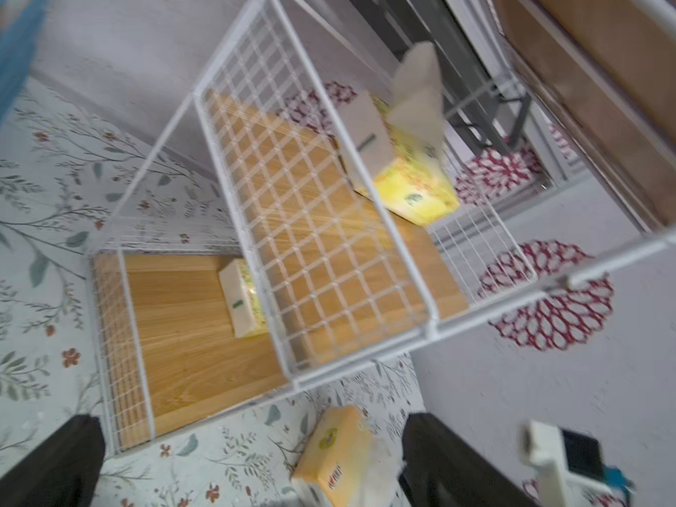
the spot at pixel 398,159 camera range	29.7 cm.
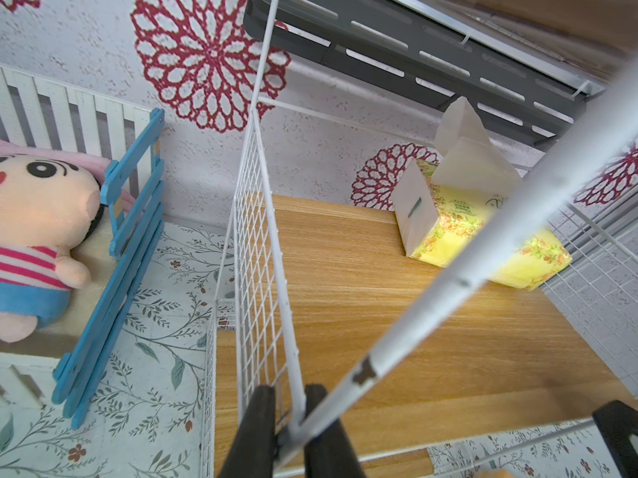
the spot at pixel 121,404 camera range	30.2 cm.
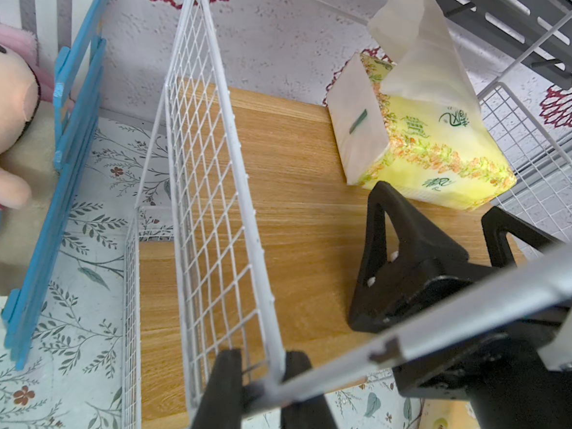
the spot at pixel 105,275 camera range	36.5 cm.
